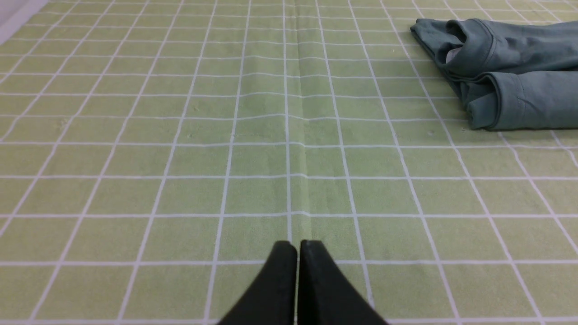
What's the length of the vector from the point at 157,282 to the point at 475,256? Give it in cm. 19.7 cm or so.
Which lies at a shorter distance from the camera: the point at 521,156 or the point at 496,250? The point at 496,250 is closer to the camera.
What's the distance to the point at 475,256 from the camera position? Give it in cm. Somewhere near 26.2 cm.
